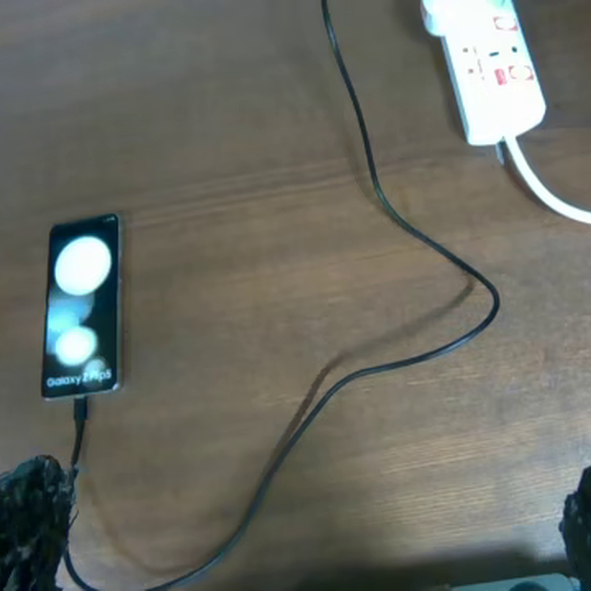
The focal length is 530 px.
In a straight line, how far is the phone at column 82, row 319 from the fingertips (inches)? 16.7
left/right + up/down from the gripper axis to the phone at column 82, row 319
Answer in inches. 8.3 to the left / 5.5 down
